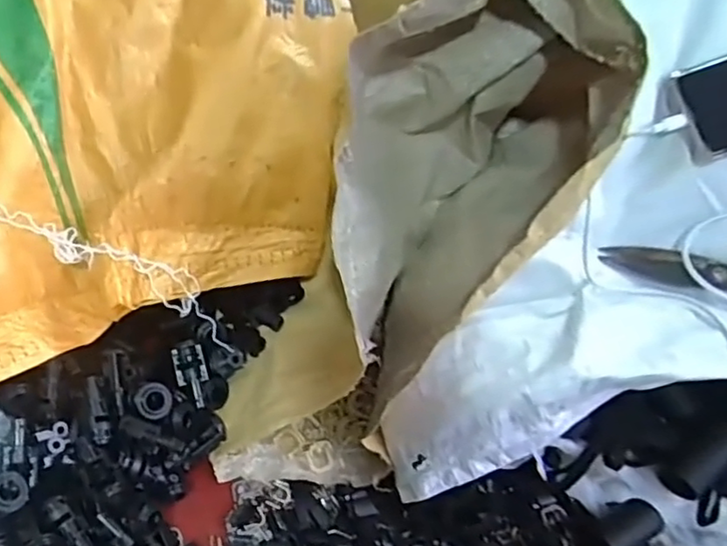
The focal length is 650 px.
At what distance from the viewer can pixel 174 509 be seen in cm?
46.5

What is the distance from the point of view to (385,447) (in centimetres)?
51.4

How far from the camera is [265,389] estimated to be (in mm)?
506

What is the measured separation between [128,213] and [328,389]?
0.204m

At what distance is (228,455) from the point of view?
0.510 meters

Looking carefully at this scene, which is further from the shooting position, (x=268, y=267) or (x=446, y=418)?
(x=268, y=267)

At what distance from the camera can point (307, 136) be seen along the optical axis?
548mm

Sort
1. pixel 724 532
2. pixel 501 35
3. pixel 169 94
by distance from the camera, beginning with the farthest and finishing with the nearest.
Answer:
pixel 724 532 > pixel 169 94 > pixel 501 35

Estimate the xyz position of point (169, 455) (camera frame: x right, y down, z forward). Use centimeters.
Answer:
(-14.7, 13.8, 45.9)

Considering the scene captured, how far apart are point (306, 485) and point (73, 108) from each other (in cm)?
35.9

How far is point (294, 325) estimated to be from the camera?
0.533 metres

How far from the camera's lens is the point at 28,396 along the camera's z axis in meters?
0.448

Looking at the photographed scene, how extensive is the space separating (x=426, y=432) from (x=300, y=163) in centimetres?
23.5

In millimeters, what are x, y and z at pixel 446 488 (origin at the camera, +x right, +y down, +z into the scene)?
(57, 161, 489)

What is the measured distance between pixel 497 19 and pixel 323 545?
1.250ft

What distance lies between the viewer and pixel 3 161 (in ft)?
1.469

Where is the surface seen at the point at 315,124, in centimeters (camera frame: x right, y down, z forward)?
(-4.6, -11.9, 55.2)

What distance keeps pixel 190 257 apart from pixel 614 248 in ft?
1.150

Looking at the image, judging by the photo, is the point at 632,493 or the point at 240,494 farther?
the point at 632,493

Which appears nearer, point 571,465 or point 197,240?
point 197,240

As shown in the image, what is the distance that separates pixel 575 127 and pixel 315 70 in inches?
7.83

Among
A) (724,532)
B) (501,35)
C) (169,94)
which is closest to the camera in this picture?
(501,35)

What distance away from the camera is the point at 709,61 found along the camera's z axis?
0.601 meters
